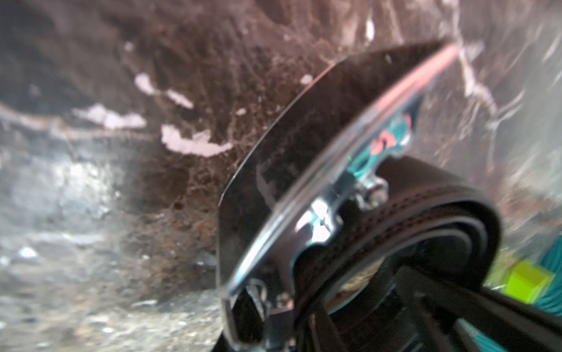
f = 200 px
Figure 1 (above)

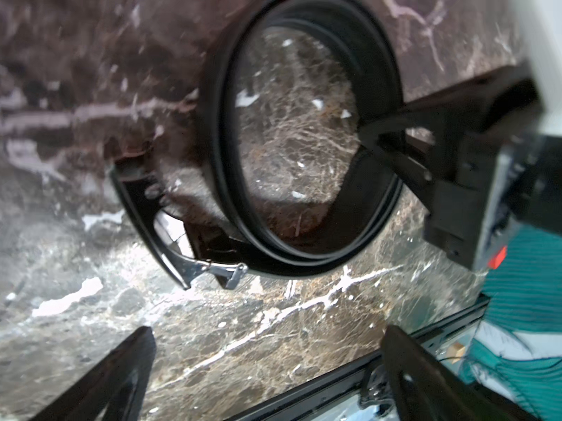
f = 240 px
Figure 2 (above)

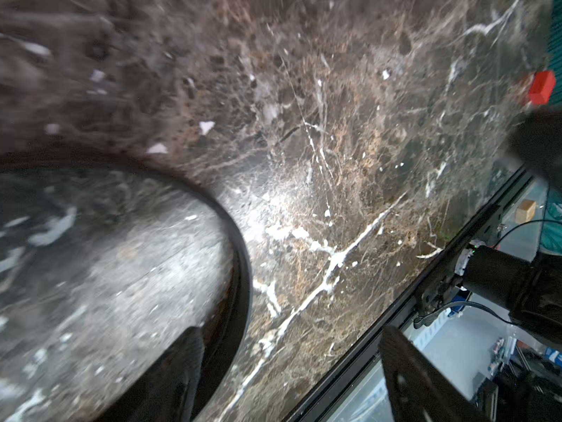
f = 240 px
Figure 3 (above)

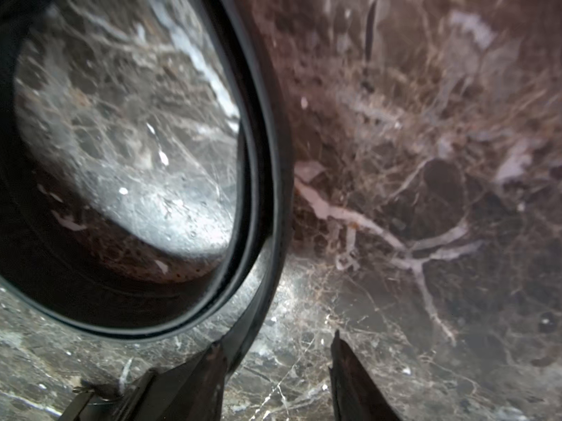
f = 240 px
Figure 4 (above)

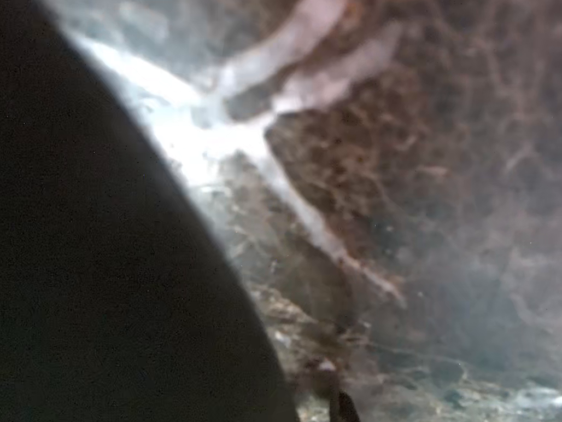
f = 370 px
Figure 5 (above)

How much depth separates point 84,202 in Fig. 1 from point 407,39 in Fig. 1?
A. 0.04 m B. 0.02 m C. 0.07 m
B
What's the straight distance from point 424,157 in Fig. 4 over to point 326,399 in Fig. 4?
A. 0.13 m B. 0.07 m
A
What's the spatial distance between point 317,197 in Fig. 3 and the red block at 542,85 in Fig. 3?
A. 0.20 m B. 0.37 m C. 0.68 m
B
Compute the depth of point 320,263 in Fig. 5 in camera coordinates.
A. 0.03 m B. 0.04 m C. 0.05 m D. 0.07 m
D
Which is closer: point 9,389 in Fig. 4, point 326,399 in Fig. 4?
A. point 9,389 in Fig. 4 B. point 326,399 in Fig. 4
B
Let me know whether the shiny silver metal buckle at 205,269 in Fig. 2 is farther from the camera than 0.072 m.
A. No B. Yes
B
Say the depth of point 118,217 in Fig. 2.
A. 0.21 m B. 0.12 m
B
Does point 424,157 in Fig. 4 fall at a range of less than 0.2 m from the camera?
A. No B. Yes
B
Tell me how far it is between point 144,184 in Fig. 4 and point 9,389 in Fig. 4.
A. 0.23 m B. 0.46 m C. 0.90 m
A
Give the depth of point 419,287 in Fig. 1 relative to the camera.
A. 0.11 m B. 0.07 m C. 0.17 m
A
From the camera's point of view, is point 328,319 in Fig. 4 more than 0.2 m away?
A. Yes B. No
B
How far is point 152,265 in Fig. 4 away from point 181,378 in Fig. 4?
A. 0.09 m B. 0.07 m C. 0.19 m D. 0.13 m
B
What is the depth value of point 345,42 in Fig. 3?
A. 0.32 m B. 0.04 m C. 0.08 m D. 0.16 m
D
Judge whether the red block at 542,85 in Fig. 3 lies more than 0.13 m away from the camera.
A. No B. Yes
B
